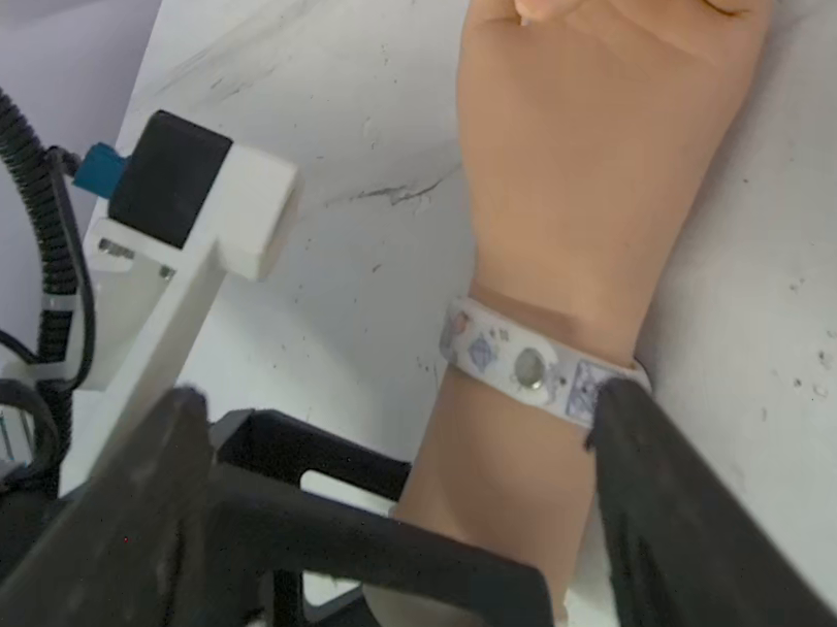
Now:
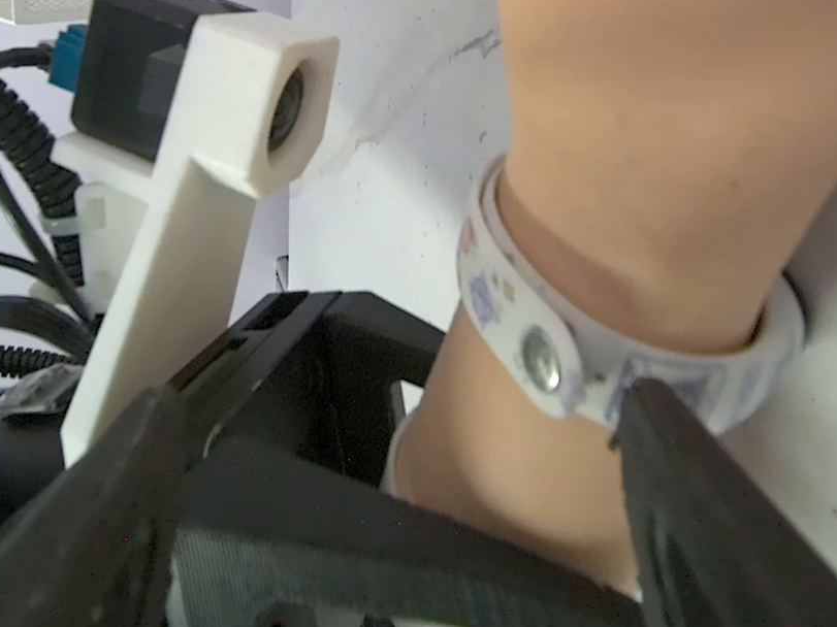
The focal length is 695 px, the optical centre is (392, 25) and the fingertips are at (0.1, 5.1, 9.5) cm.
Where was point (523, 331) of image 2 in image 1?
[517, 357]
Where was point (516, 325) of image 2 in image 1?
[511, 355]
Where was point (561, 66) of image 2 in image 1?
[521, 204]
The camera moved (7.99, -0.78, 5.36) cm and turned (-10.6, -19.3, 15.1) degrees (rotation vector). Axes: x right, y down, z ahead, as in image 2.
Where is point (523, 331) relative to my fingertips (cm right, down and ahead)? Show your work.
In image 1: (517, 357)
Lens distortion: small
Without the rotation = (517, 357) rotated by (10.6, 19.3, -15.1) degrees = (841, 168)
Disparity in x = 841 - 523 = 318 px
Pixels from centre = 841 - 392 = 449 px
Depth = (focal length · move right - pixels from centre · move ahead) / disparity = (695 · 7.99 - 449 · 5.36) / 318 = (5553.05 - 2406.64) / 318 = 3146.41 / 318 = 9.9 cm
Right of the camera ≈ 1.9 cm
Down from the camera ≈ 4.1 cm
From the fingertips = (right, down, depth) - fingertips = (1.9, 4.1, 9.9) - (0.1, 5.1, 9.5) = (1.8, -1.0, 0.4) cm
Would the fingertips close on that exact spot? maybe
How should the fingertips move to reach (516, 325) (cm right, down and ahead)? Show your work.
In image 1: (511, 355)
Lens distortion: small
Without the rotation = (511, 355) rotated by (10.6, 19.3, -15.1) degrees = (833, 167)
Disparity in x = 833 - 516 = 317 px
Pixels from centre = 833 - 392 = 441 px
Depth = (focal length · move right - pixels from centre · move ahead) / disparity = (695 · 7.99 - 441 · 5.36) / 317 = (5553.05 - 2363.76) / 317 = 3189.29 / 317 = 10.1 cm
Right of the camera ≈ 1.8 cm
Down from the camera ≈ 4.1 cm
From the fingertips = (right, down, depth) - fingertips = (1.8, 4.1, 10.1) - (0.1, 5.1, 9.5) = (1.7, -1.0, 0.6) cm
Would the fingertips close on that exact spot? maybe
